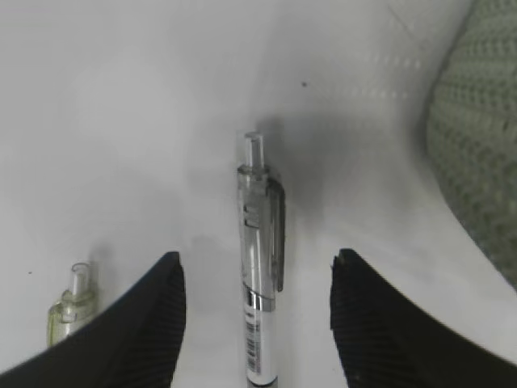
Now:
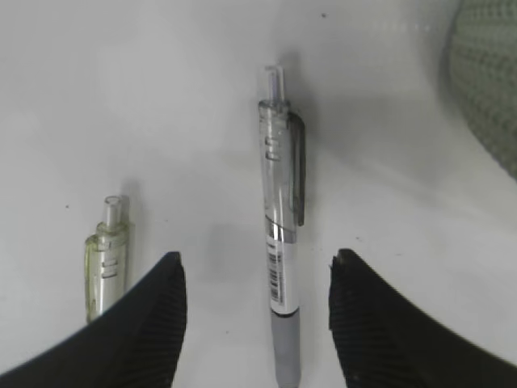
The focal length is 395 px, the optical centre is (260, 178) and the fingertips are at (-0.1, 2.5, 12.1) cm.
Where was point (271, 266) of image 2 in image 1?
[249, 335]
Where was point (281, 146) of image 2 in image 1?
[260, 213]
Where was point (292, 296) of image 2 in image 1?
[270, 365]
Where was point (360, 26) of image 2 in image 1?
[341, 93]
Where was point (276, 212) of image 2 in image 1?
[254, 280]
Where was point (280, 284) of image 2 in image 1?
[258, 354]
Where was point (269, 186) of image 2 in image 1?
[247, 253]
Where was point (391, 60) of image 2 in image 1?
[370, 126]
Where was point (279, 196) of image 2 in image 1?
[258, 264]
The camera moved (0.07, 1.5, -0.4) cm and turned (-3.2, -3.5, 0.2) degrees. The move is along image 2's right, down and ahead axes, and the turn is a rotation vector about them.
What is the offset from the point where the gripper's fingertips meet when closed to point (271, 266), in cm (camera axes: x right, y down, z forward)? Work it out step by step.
Same point in image 1: (249, 335)
Lens distortion: small
With the camera's turn undone = (249, 335) rotated by (3.2, 3.5, -0.2) degrees = (274, 310)
Parallax in y = 310 - 266 = 44 px
Pixels from centre = 310 - 178 = 132 px
Depth = (focal length * move down - pixels from centre * move ahead) / parallax = (395 * 1.5 - 132 * (-0.4)) / 44 = (592.5 - (-52.8)) / 44 = 645.3 / 44 = 14.7 cm
Right of the camera = (x - centre x) * depth / focal length = (271 - 260) * 14.7 / 395 = 0.4 cm
Down from the camera = (y - centre y) * depth / focal length = (266 - 178) * 14.7 / 395 = 3.3 cm
Offset = (right, down, depth) - fingertips = (0.4, 3.3, 14.7) - (-0.1, 2.5, 12.1) = (0.5, 0.8, 2.6) cm
Would the fingertips close on that exact spot? no
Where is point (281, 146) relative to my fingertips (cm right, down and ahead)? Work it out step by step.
Same point in image 1: (260, 213)
Lens distortion: small
With the camera's turn undone = (260, 213) rotated by (3.2, 3.5, -0.2) degrees = (284, 191)
Parallax in y = 191 - 146 = 45 px
Pixels from centre = 191 - 178 = 13 px
Depth = (focal length * move down - pixels from centre * move ahead) / parallax = (395 * 1.5 - 13 * (-0.4)) / 45 = (592.5 - (-5.2)) / 45 = 597.7 / 45 = 13.3 cm
Right of the camera = (x - centre x) * depth / focal length = (281 - 260) * 13.3 / 395 = 0.7 cm
Down from the camera = (y - centre y) * depth / focal length = (146 - 178) * 13.3 / 395 = -1.1 cm
Offset = (right, down, depth) - fingertips = (0.7, -1.1, 13.3) - (-0.1, 2.5, 12.1) = (0.8, -3.6, 1.2) cm
Would the fingertips close on that exact spot? no
